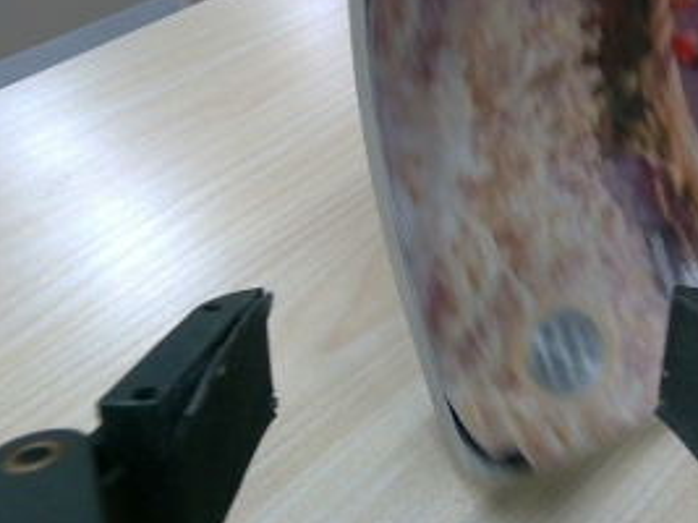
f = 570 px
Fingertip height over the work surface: 65 mm
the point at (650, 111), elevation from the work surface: 59 mm
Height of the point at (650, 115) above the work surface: 58 mm
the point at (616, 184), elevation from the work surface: 46 mm
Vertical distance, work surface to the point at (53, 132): 0 mm
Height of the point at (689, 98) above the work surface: 58 mm
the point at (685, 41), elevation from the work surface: 71 mm
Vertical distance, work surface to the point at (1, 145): 0 mm
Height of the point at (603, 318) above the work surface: 23 mm
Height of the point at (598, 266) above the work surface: 32 mm
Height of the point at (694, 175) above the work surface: 40 mm
